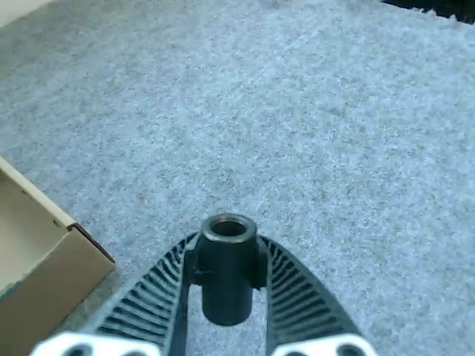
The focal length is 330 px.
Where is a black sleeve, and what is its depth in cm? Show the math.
Location: (225, 266)
Edges: (230, 213), (230, 325)
Size in the image = 325 − 213 = 112 px
Real size ≈ 4.1 cm
Distance = focal length × real size / size in the image = 330 × 4.1 / 112 = 12.1 cm
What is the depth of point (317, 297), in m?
0.092
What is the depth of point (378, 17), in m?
0.338
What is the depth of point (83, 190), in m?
0.236
